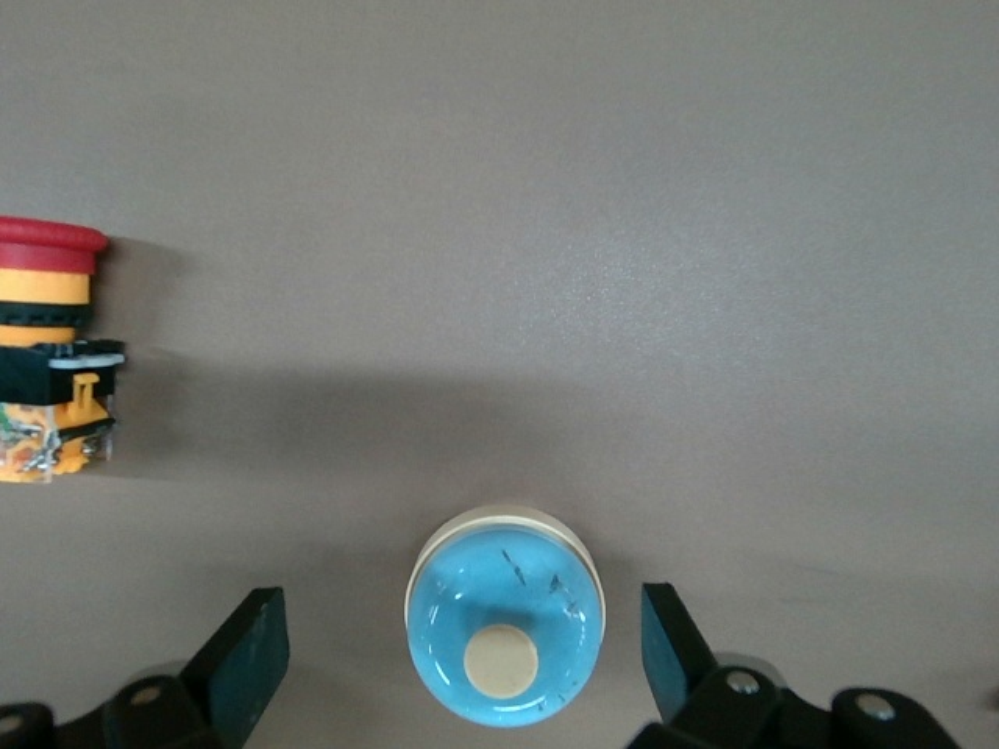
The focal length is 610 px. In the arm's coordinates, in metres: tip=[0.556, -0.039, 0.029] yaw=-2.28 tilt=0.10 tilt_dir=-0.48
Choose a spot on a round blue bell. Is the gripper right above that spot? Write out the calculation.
Round blue bell: pixel (506, 615)
Going straight down, the gripper lands at: (463, 593)
Offset right in the picture ≈ 0.012 m
Offset up in the picture ≈ -0.006 m
Picture right, in the arm's axes = (cos(yaw), sin(yaw)) = (cos(-2.28), sin(-2.28)) = (-0.651, -0.759)
Picture up, in the arm's axes = (-sin(yaw), cos(yaw)) = (0.759, -0.651)
Move = offset right · picture right + offset up · picture up = 0.012 · (-0.651, -0.759) + (-0.006) · (0.759, -0.651) = (-0.012, -0.005) m
New position = tip + move = (0.556, -0.039) + (-0.012, -0.005) = (0.544, -0.044) m
Length of the move = √((-0.012)² + (-0.005)²) = 0.013 m
Lined up (within 0.02 m)? 0.013 < 0.02, so yes
